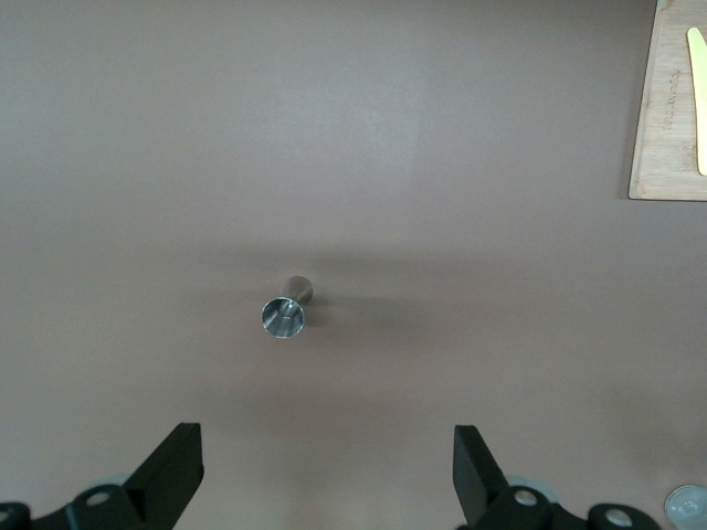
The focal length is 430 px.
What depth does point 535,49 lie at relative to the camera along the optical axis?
51.1 cm

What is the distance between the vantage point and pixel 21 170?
55.0 cm

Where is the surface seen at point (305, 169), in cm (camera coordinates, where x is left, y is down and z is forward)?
(6.6, -12.8, 54.7)

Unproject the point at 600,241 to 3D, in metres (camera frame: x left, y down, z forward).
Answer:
(-0.322, -0.038, 0.562)

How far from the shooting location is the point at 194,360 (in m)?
0.609

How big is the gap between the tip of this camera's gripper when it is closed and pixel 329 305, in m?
0.425

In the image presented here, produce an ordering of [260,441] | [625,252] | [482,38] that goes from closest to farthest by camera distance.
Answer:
[482,38]
[625,252]
[260,441]

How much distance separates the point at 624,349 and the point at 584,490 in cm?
23.4

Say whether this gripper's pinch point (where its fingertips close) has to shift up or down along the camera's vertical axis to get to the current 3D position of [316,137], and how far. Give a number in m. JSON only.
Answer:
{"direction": "up", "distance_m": 0.229}

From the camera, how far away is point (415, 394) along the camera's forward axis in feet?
2.024

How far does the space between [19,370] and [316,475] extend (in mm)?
461

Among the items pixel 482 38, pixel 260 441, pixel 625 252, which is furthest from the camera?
pixel 260 441

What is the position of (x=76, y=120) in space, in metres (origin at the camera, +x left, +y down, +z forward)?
(0.354, -0.188, 0.536)

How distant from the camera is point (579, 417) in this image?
2.039 feet

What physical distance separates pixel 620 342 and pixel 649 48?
1.241ft

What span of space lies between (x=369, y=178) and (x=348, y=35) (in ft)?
0.558

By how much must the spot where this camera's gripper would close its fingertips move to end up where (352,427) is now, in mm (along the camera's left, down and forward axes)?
(-4, 171, 466)

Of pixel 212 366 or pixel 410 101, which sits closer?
pixel 410 101

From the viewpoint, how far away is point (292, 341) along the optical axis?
1.973 ft

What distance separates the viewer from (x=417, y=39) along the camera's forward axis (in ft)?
1.675

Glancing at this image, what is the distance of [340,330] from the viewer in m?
0.596

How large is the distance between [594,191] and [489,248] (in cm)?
15.1

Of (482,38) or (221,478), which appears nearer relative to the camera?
(482,38)

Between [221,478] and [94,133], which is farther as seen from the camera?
[221,478]

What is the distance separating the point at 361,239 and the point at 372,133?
0.443 feet

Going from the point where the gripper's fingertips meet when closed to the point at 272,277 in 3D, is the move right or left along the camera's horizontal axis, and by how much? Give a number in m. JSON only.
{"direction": "left", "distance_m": 0.104}

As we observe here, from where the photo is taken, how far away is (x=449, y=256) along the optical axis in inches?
22.45
